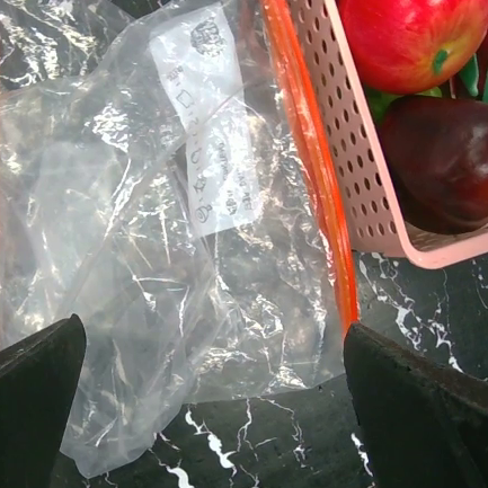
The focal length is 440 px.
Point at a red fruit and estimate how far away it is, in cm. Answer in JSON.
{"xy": [410, 44], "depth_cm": 22.3}
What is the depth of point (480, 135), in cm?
22.4
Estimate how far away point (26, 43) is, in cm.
29.8
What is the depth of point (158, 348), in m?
0.258
